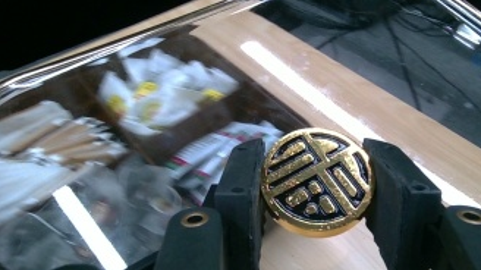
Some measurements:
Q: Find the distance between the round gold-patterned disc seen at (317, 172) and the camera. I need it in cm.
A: 8.6 centimeters.
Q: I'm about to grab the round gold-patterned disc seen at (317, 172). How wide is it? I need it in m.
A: 0.029 meters.
